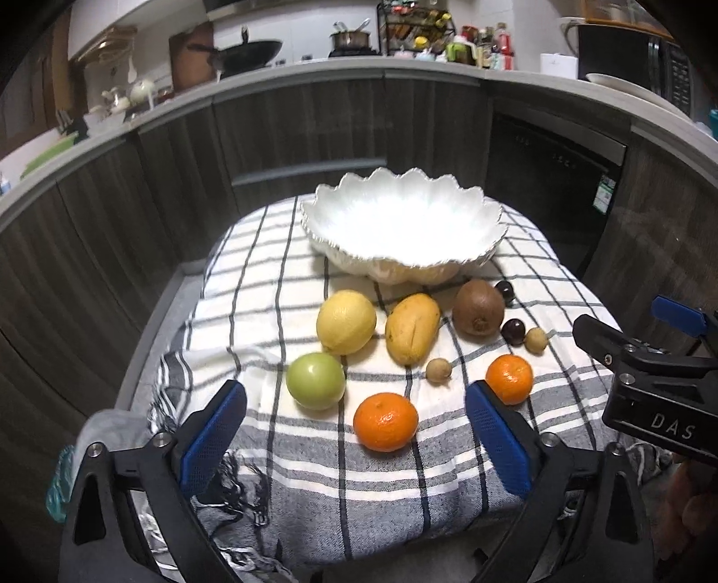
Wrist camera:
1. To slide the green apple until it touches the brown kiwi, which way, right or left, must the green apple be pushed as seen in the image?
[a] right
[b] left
[a]
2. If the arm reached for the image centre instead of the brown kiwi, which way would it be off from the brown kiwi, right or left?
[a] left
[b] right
[a]
